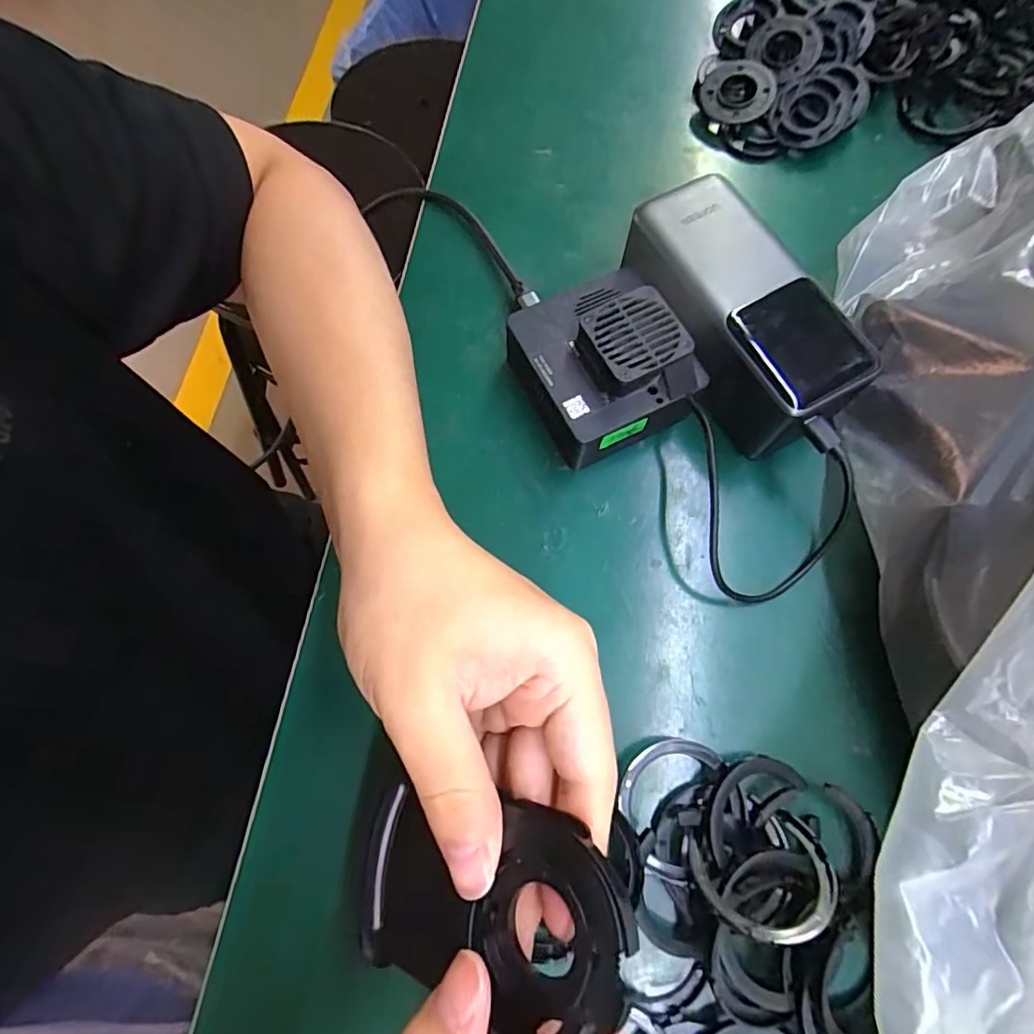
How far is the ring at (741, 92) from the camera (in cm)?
35.0
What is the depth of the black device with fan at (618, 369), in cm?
27.1
